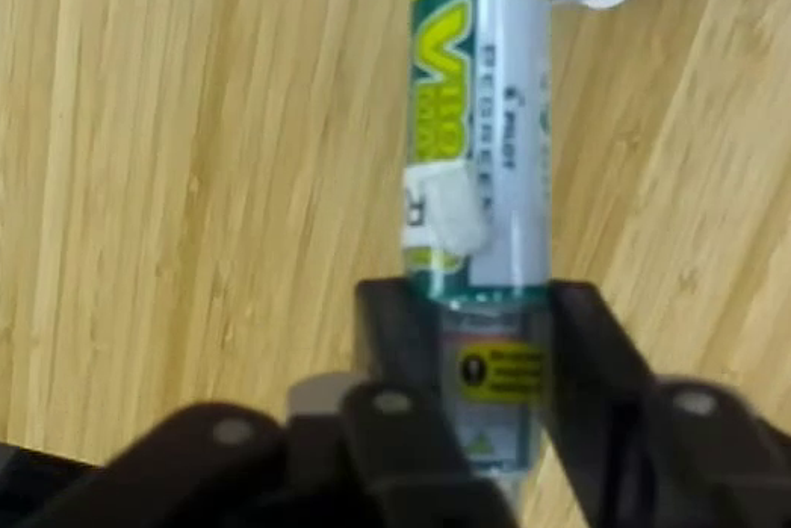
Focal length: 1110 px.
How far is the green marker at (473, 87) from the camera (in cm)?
17.6
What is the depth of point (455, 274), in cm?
16.8
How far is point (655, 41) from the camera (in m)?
0.375
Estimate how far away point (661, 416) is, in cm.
12.6
